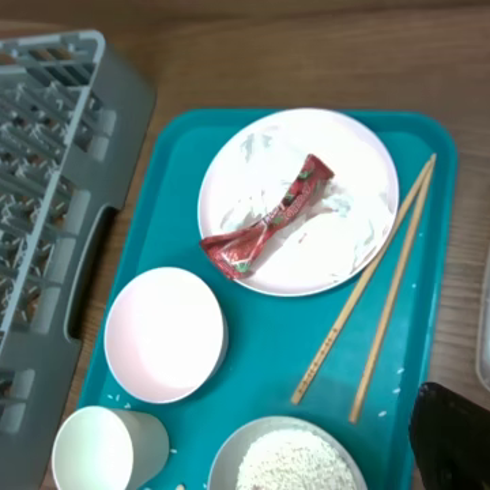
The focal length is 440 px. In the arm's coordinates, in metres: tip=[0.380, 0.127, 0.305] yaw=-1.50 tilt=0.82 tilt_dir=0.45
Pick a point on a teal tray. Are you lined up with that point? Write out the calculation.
Teal tray: pixel (278, 325)
Spot straight below the gripper: (338, 394)
Error right in the picture ≈ -0.047 m
Error up in the picture ≈ 0.058 m
Picture right, in the arm's axes = (cos(yaw), sin(yaw)) = (cos(-1.50), sin(-1.50)) = (0.071, -0.997)
Picture up, in the arm's axes = (-sin(yaw), cos(yaw)) = (0.997, 0.071)
Move = error right × picture right + error up × picture up = -0.047 × (0.071, -0.997) + 0.058 × (0.997, 0.071) = (0.054, 0.051) m
New position = tip + move = (0.380, 0.127) + (0.054, 0.051) = (0.434, 0.178) m
Distance to move = √(0.054² + 0.051²) = 0.074 m
Lined up (within 0.02 m)? 0.074 ≥ 0.02, so no
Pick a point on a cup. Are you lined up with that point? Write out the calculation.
Cup: pixel (109, 456)
Spot straight below the gripper: (338, 394)
Error right in the picture ≈ -0.189 m
Error up in the picture ≈ -0.053 m
Picture right, in the arm's axes = (cos(yaw), sin(yaw)) = (cos(-1.50), sin(-1.50)) = (0.071, -0.997)
Picture up, in the arm's axes = (-sin(yaw), cos(yaw)) = (0.997, 0.071)
Move = error right × picture right + error up × picture up = -0.189 × (0.071, -0.997) + (-0.053) × (0.997, 0.071) = (-0.066, 0.185) m
New position = tip + move = (0.380, 0.127) + (-0.066, 0.185) = (0.314, 0.312) m
Distance to move = √((-0.066)² + 0.185²) = 0.196 m
Lined up (within 0.02 m)? 0.196 ≥ 0.02, so no
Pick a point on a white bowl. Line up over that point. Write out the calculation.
White bowl: pixel (166, 340)
Spot straight below the gripper: (338, 394)
Error right in the picture ≈ -0.157 m
Error up in the picture ≈ 0.048 m
Picture right, in the arm's axes = (cos(yaw), sin(yaw)) = (cos(-1.50), sin(-1.50)) = (0.071, -0.997)
Picture up, in the arm's axes = (-sin(yaw), cos(yaw)) = (0.997, 0.071)
Move = error right × picture right + error up × picture up = -0.157 × (0.071, -0.997) + 0.048 × (0.997, 0.071) = (0.037, 0.160) m
New position = tip + move = (0.380, 0.127) + (0.037, 0.160) = (0.417, 0.287) m
Distance to move = √(0.037² + 0.160²) = 0.164 m
Lined up before moving (within 0.02 m)? 0.164 ≥ 0.02, so no
